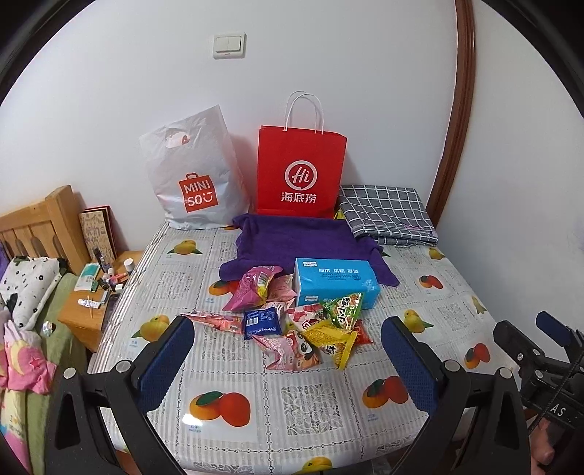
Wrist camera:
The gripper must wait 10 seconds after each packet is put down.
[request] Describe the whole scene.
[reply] A table with a fruit-print cover stands against a pale wall, with colourful packets grouped in the middle and bags at the back. To the left are a wooden nightstand with small items on it and part of a bed. Black gripper parts show at the lower edges of the view.
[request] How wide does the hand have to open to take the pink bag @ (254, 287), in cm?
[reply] Around 5.7 cm across.
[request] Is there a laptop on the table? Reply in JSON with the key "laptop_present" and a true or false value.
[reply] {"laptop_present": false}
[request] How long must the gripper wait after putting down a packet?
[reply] 10 seconds
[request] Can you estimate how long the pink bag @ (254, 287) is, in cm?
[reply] 9.6 cm, roughly.
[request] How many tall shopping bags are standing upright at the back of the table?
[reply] Two
